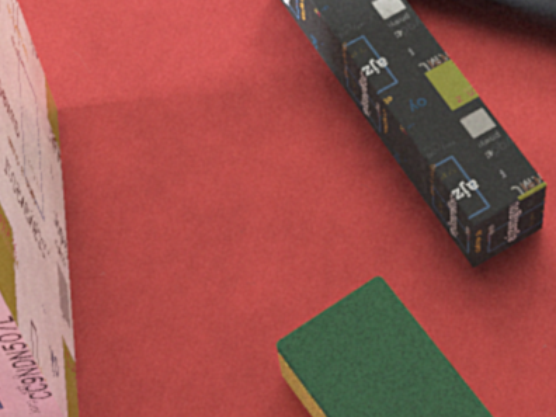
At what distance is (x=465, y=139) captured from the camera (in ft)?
2.640

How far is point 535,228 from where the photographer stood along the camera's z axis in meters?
0.824

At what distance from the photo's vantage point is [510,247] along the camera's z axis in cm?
82.7

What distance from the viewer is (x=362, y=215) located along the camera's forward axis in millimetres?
841

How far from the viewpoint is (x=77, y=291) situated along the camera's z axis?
83.5 cm

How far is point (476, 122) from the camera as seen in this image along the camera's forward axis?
2.652 ft

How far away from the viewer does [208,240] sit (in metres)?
0.842

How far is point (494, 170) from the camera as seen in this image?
796 mm

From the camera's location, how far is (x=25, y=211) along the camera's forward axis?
0.739 metres
